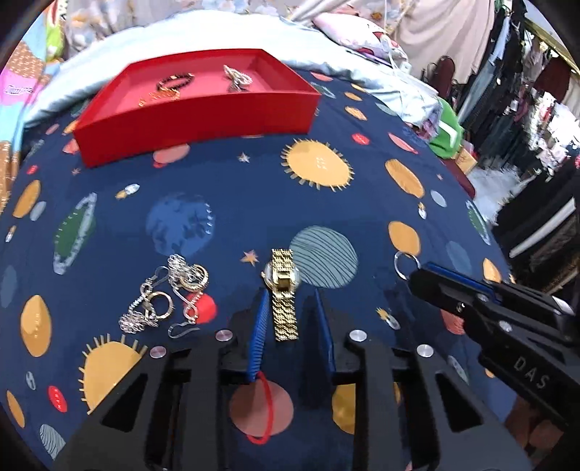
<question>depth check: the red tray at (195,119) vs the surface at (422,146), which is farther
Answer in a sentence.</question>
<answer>Of the red tray at (195,119) and the surface at (422,146), the one sitting further away is the surface at (422,146).</answer>
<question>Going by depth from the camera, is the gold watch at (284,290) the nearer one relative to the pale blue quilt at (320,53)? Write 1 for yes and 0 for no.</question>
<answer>1</answer>
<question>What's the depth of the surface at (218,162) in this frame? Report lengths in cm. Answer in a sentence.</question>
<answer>The camera is separated from the surface at (218,162) by 17.9 cm.</answer>
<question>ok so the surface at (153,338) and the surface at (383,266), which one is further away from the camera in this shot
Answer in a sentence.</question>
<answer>Depth comparison of the surface at (153,338) and the surface at (383,266): the farther is the surface at (383,266).</answer>
